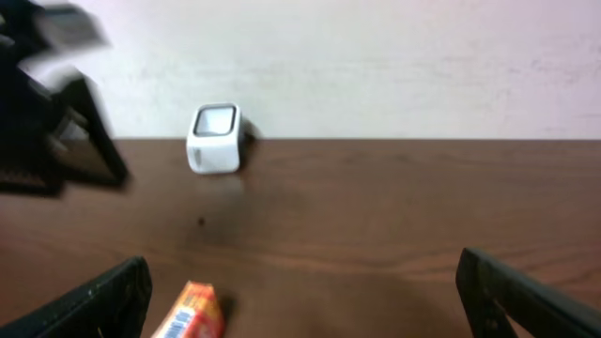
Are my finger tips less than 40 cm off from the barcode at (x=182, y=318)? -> yes
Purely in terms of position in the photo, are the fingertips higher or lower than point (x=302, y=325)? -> higher
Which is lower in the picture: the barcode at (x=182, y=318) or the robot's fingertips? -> the barcode at (x=182, y=318)
